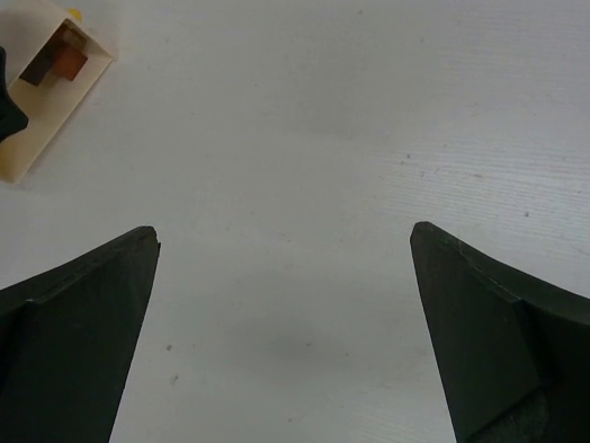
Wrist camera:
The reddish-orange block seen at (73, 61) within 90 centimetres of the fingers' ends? yes
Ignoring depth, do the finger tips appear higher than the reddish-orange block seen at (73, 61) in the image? no
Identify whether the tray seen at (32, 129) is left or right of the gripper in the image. left
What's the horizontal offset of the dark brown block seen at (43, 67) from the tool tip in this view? left by 25 centimetres
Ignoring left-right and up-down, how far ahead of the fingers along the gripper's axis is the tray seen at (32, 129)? about 24 centimetres
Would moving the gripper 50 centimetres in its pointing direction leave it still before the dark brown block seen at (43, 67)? no
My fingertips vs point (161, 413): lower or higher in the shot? higher
